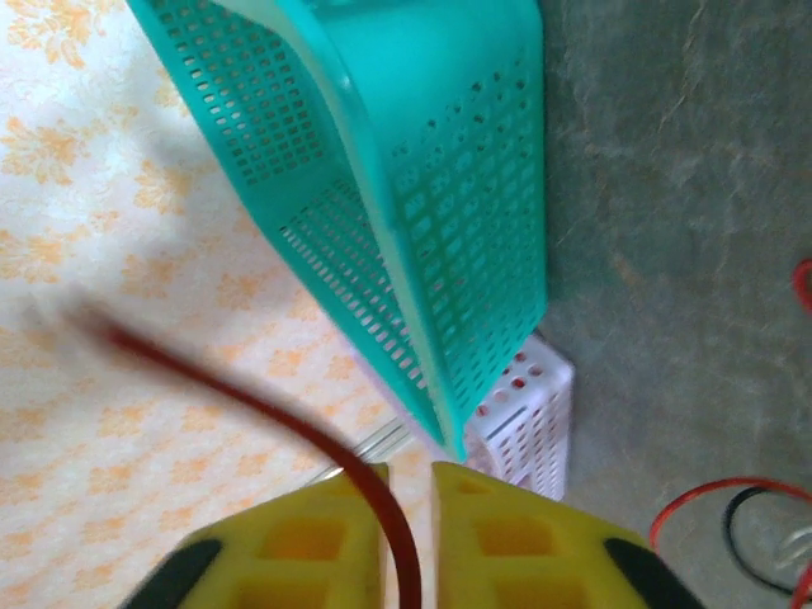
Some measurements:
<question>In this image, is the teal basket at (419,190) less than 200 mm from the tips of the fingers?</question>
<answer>Yes.</answer>
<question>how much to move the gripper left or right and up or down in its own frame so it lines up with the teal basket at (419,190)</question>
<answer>Right 2 mm, then up 35 mm.</answer>
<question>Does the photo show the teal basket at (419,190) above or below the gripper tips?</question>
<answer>Above.</answer>
